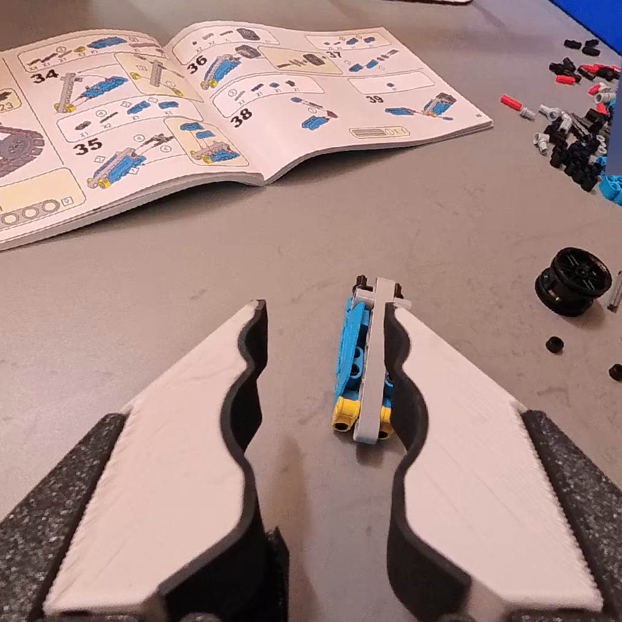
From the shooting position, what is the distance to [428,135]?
1.063 ft

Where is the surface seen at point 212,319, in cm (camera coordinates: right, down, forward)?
(-4.1, 0.5, 21.1)

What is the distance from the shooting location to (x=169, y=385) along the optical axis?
0.100 metres

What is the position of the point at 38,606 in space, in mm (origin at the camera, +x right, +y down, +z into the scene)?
(-34, 37, 60)

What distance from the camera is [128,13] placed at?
0.347m

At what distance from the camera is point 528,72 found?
41.9cm

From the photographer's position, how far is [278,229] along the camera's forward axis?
25.1 cm

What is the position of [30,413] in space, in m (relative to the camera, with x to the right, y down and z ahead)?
(-0.096, 0.037, 0.173)

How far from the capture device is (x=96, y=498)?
0.246 ft

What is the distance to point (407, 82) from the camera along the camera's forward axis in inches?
14.25

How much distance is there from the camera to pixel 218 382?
0.329 ft

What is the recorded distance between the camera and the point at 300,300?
0.743 ft
